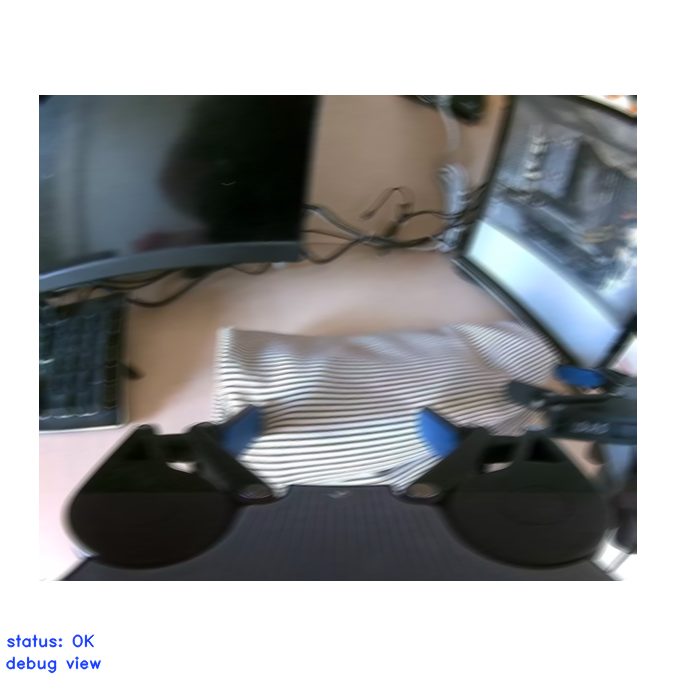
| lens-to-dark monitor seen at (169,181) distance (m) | 0.157 |
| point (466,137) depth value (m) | 0.392 |
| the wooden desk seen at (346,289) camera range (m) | 0.376 |
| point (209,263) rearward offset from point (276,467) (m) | 0.071 |
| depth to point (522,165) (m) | 0.316 |
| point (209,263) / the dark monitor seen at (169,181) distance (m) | 0.078 |
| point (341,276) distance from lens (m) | 0.399 |
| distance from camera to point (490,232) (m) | 0.423 |
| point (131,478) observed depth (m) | 0.052 |
